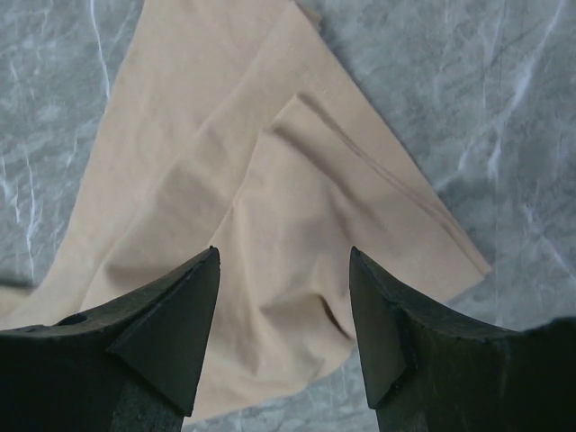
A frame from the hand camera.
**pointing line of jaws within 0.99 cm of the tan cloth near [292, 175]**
No.

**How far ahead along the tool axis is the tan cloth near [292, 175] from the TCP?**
About 7.5 cm.

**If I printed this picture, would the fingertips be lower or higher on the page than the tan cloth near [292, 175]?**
Lower.

